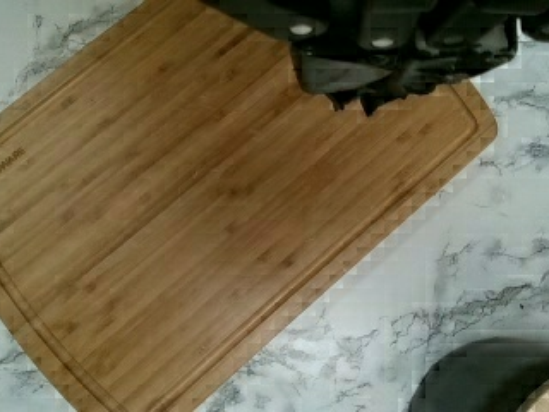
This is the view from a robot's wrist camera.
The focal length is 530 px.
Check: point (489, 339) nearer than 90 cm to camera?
yes

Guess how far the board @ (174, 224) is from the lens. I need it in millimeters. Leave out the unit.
432

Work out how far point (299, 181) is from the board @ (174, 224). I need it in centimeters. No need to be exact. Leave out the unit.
11

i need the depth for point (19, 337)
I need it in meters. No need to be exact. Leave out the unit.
0.42

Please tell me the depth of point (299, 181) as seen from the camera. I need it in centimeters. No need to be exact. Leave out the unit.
44

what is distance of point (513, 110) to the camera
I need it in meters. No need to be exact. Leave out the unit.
0.46

